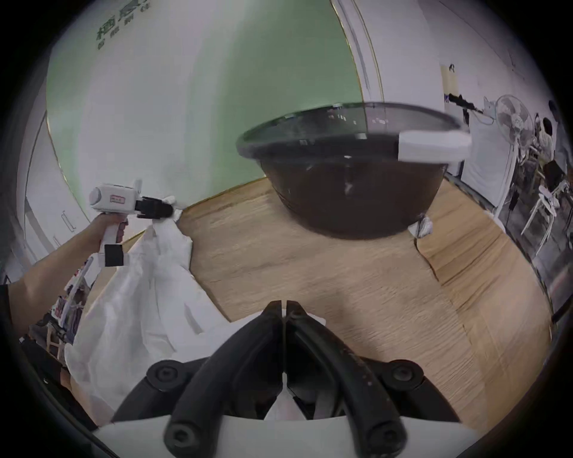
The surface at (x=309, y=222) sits 0.263 meters from the camera.
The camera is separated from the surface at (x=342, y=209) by 0.184 meters.
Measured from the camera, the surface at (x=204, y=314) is 0.195 meters away.
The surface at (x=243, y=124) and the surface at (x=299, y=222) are 0.310 meters apart.
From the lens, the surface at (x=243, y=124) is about 0.379 meters away.
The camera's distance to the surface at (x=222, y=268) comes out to 0.256 meters.
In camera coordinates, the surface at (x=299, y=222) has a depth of 0.285 meters.
